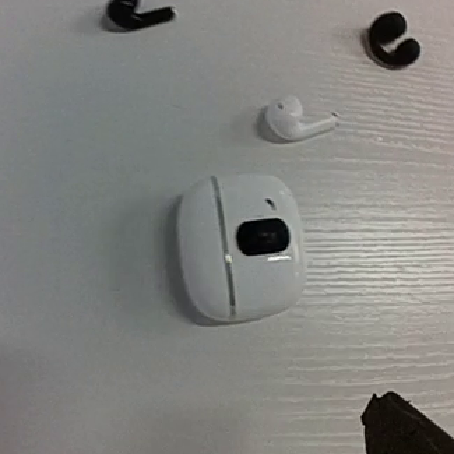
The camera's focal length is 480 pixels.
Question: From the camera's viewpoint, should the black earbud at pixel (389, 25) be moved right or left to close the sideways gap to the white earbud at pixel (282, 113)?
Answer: Left

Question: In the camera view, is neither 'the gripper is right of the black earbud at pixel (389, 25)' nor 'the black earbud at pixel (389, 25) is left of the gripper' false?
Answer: No

